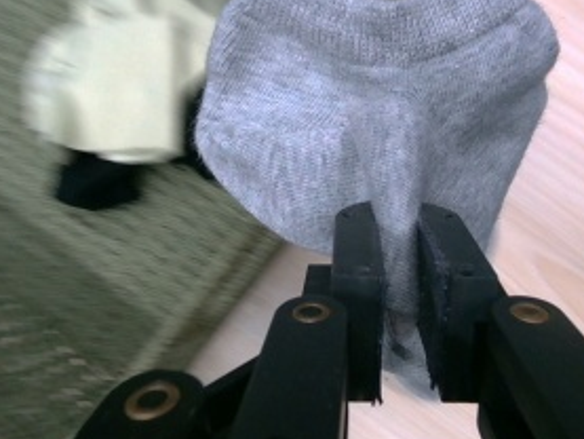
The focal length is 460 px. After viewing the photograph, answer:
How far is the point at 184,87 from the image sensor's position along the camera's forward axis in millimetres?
260

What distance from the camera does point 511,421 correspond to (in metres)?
0.064

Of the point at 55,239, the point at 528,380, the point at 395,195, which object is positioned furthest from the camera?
the point at 55,239

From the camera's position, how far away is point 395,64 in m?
0.098

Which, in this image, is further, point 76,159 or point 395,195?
point 76,159

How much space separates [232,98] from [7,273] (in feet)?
0.891

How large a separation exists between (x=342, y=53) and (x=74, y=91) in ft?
0.715

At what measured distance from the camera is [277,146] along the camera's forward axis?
106mm

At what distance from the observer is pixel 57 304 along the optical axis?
312mm

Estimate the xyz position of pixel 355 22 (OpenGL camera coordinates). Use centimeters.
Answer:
(1.3, 4.2, -9.5)

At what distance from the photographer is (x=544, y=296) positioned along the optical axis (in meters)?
0.268

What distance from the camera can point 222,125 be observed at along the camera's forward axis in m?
0.110

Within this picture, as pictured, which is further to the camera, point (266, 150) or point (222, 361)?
point (222, 361)

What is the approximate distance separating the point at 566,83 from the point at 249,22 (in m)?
0.248

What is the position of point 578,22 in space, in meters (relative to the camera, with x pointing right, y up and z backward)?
(0.182, 0.126, -0.267)

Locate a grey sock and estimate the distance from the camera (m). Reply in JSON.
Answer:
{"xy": [382, 96], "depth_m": 0.098}

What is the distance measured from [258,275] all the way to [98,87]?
0.142 metres

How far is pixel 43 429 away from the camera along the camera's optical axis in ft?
0.779
